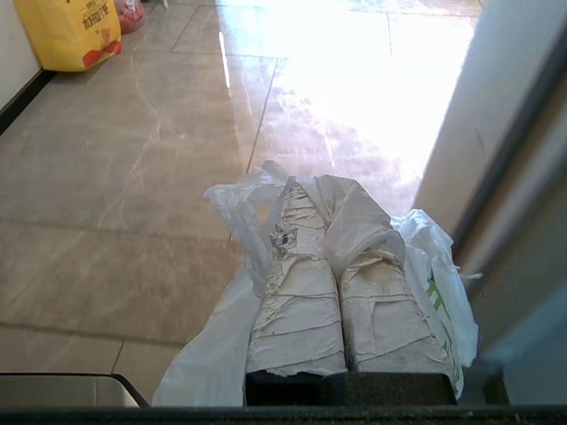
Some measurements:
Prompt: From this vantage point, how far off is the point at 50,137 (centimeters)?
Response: 116.0

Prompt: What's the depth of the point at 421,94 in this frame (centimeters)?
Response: 126.8

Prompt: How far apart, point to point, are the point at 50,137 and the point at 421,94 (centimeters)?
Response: 118.0

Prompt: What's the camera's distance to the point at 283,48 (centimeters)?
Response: 146.6

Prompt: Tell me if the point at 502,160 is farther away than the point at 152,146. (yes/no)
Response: No.

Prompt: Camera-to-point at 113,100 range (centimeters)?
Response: 127.9

